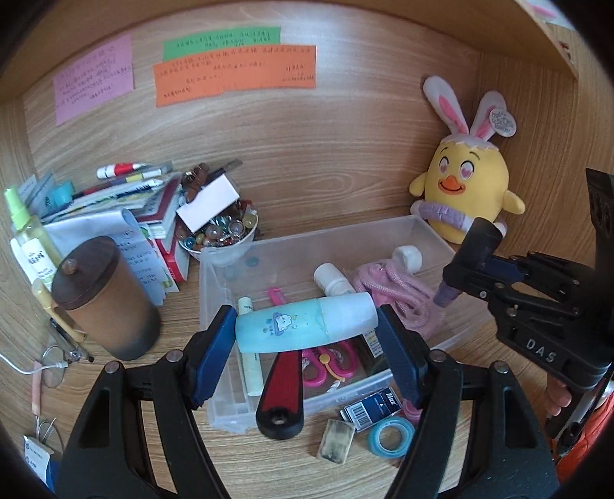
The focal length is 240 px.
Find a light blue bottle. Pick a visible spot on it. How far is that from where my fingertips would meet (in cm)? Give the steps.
Where the fingertips would meet: pixel (306, 308), depth ≈ 13.1 cm
Light blue bottle: pixel (303, 326), depth ≈ 10.4 cm
Ahead = object depth - fingertip depth = 10.4 - 13.1 = -2.7 cm
Right of the fingertips ≈ -0.1 cm
Down from the fingertips ≈ 0.2 cm
Distance = sqrt(ahead^2 + right^2 + down^2) = sqrt((-2.7)^2 + (-0.1)^2 + 0.2^2) = 2.7 cm
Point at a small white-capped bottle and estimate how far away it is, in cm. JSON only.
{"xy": [334, 280], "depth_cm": 24.6}
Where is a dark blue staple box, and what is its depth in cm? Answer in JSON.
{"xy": [370, 409], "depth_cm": 16.5}
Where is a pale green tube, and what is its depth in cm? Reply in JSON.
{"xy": [250, 361], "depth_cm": 19.0}
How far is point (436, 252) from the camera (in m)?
0.249
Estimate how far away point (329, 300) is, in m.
0.113
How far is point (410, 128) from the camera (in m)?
0.329
